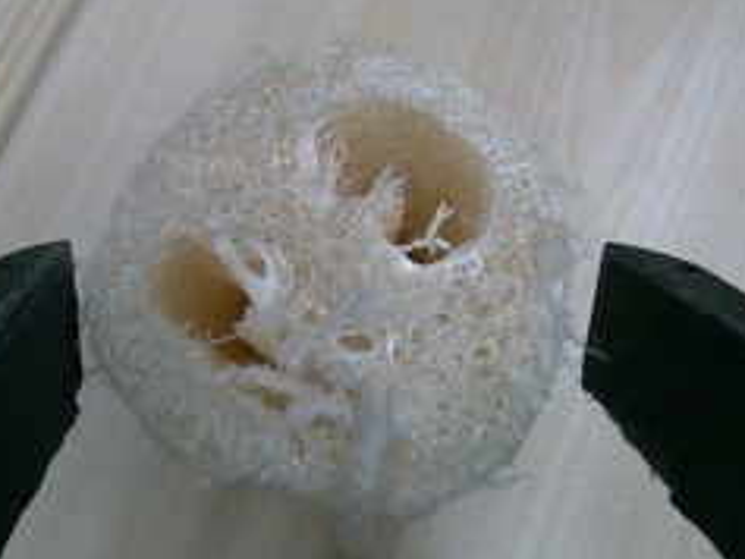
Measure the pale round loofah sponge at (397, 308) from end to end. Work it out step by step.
Real size ≈ 5.9 cm
Edges: (132, 176), (548, 384)
Apparent size = sqrt((548 - 132)^2 + (384 - 176)^2) = 465 px
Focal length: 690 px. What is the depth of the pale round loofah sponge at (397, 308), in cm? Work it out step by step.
Distance = focal length * real size / apparent size = 690 * 5.9 / 465 = 8.8 cm
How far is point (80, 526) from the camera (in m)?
0.15
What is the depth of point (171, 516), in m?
0.15
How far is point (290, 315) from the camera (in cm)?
8.2
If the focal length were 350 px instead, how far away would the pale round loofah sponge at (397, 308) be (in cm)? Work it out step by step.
Distance = focal length * real size / apparent size = 350 * 5.9 / 465 = 4.4 cm
